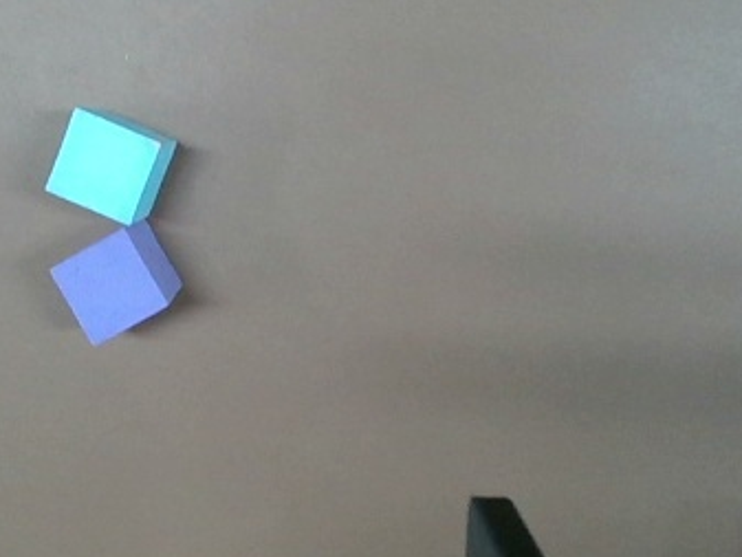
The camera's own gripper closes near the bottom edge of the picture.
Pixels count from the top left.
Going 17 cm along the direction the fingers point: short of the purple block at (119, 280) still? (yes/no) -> yes
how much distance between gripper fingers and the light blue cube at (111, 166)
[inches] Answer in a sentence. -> From the end effector fingertips to the light blue cube at (111, 166) it is 16 in.
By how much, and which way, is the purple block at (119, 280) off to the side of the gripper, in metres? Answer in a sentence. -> With respect to the gripper tips, the lateral displacement of the purple block at (119, 280) is 0.09 m left.
